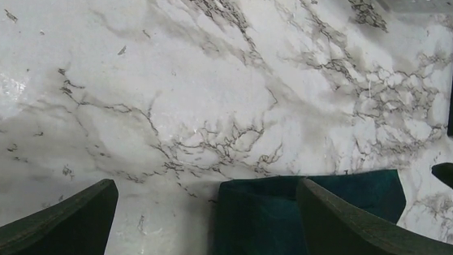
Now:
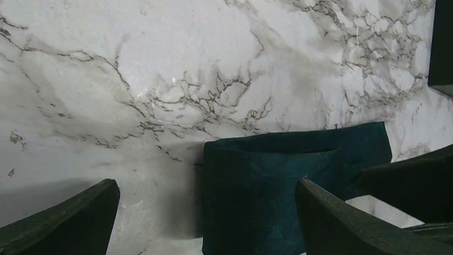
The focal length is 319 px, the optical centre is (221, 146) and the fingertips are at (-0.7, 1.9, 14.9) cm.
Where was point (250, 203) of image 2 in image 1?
[253, 239]
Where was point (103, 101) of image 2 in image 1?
[136, 144]
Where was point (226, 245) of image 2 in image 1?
out of view
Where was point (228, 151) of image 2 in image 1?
[239, 191]
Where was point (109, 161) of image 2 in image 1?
[136, 193]
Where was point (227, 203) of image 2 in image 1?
[233, 237]
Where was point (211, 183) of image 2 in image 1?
[221, 218]
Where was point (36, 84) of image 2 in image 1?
[86, 130]
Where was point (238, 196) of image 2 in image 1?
[243, 232]
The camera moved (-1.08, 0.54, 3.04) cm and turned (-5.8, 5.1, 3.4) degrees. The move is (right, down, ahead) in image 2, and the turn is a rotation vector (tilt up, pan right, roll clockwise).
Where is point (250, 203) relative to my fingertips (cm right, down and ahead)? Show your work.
Same point in image 1: (253, 239)
Lens distortion: small
With the camera's turn undone = (253, 239) rotated by (5.8, -5.1, -3.4) degrees = (228, 203)
Shift in x = 228 − 250 = -22 px
Pixels from centre = 228 − 221 = 7 px
Depth = (focal length × move right − pixels from centre × move ahead) ÷ shift = (319 × (-1.08) − 7 × 3.04) ÷ (-22) = (-344.52 − 21.28) ÷ (-22) = -365.8 ÷ (-22) = 16.6 cm
Right of the camera = (x − centre x) × depth ÷ focal length = (250 − 221) × 16.6 ÷ 319 = 1.5 cm
Down from the camera = (y − centre y) × depth ÷ focal length = (203 − 146) × 16.6 ÷ 319 = 3.0 cm
From the fingertips = (right, down, depth) − fingertips = (1.5, 3.0, 16.6) − (-0.7, 1.9, 14.9) = (2.2, 1.1, 1.7) cm
Would closing now pinch that exact spot? no
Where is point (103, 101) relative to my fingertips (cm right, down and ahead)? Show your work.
Same point in image 1: (136, 144)
Lens distortion: small
With the camera's turn undone = (136, 144) rotated by (5.8, -5.1, -3.4) degrees = (103, 117)
Shift in y = 117 − 101 = 16 px
Pixels from centre = 117 − 146 = -29 px
Depth = (focal length × move down − pixels from centre × move ahead) ÷ shift = (319 × 0.54 − (-29) × 3.04) ÷ 16 = (172.26 − (-88.16)) ÷ 16 = 260.42 ÷ 16 = 16.3 cm
Right of the camera = (x − centre x) × depth ÷ focal length = (103 − 221) × 16.3 ÷ 319 = -6.0 cm
Down from the camera = (y − centre y) × depth ÷ focal length = (101 − 146) × 16.3 ÷ 319 = -2.3 cm
From the fingertips = (right, down, depth) − fingertips = (-6.0, -2.3, 16.3) − (-0.7, 1.9, 14.9) = (-5.3, -4.2, 1.4) cm
Would closing now pinch that exact spot? no
